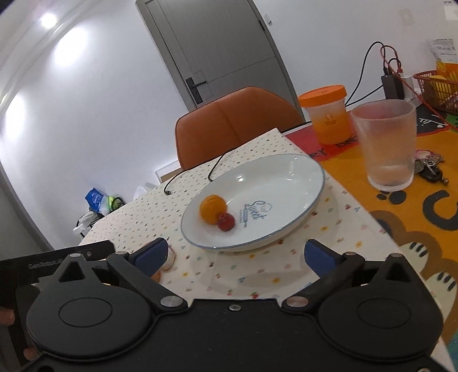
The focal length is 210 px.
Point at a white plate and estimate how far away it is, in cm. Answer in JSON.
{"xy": [289, 172], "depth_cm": 31.8}
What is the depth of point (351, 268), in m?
0.07
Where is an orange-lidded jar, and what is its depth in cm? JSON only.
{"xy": [329, 117], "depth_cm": 35.9}
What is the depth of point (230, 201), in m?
0.34
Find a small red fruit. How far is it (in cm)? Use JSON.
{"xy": [226, 221], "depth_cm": 27.9}
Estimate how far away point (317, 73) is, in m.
1.10
